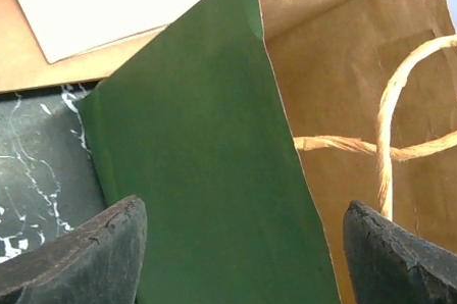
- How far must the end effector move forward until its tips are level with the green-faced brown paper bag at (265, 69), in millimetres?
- For the fingertips to be even with the green-faced brown paper bag at (265, 69), the arm must advance 44 millimetres.
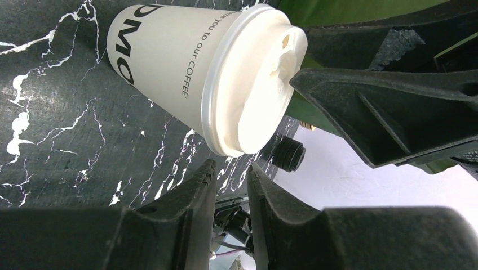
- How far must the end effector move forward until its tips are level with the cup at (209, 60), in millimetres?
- For the fingertips to be even with the cup at (209, 60), the arm must advance 20 millimetres.
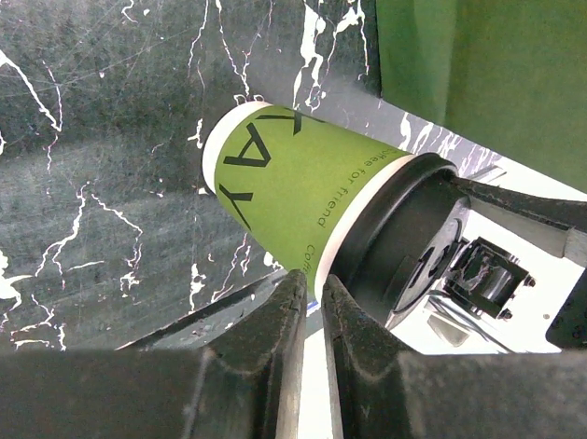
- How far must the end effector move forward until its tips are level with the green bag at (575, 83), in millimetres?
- For the fingertips to be even with the green bag at (575, 83), the arm must advance 92 millimetres.
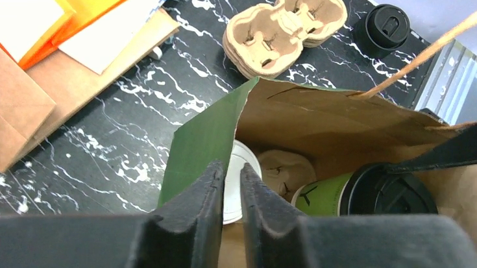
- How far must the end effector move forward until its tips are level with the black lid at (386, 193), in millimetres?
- For the fingertips to be even with the black lid at (386, 193), the arm must advance 15 millimetres.
